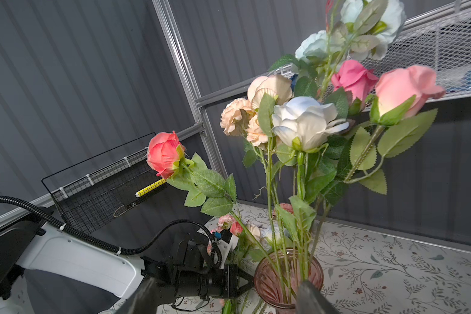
Relative to the stem at [380, 128], is the gripper on the right or the left in this photo? left
Given a maximum fingertip travel of 200 millimeters, is the salmon-pink rose at [402, 83] out of reach of the gripper? Return a boolean. true
Which vertical direction in the image leads the gripper toward the stem at [380, 128]? up
